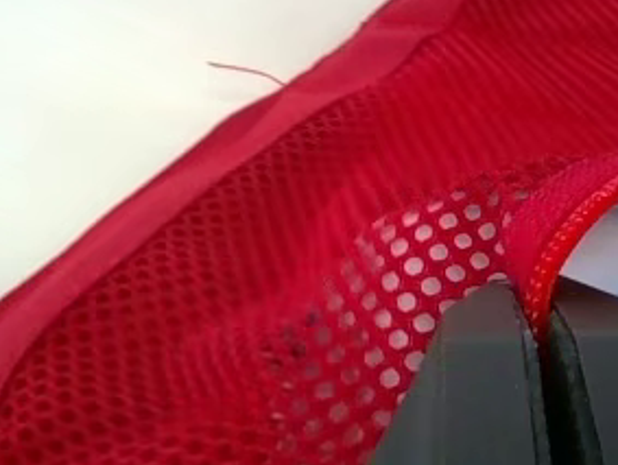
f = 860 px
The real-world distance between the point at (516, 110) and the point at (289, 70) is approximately 68 millimetres.
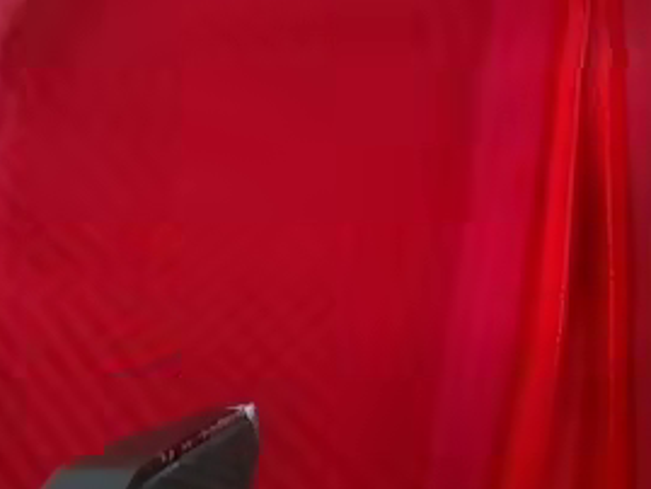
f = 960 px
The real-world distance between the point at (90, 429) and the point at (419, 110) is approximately 70 millimetres.
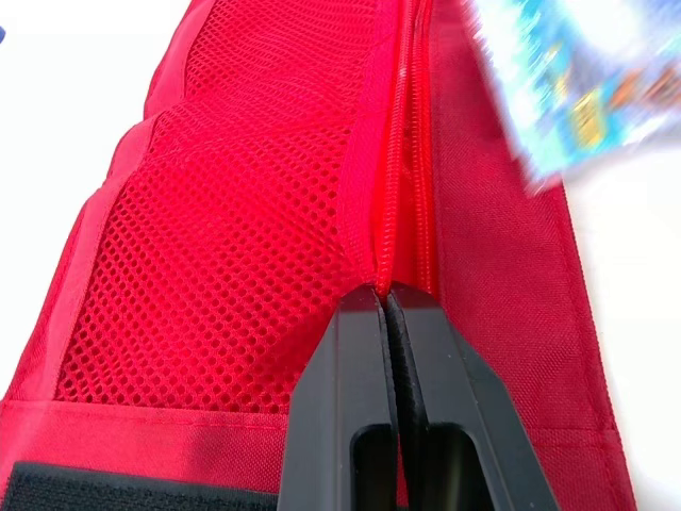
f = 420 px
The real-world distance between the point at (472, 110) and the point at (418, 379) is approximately 102 millimetres.
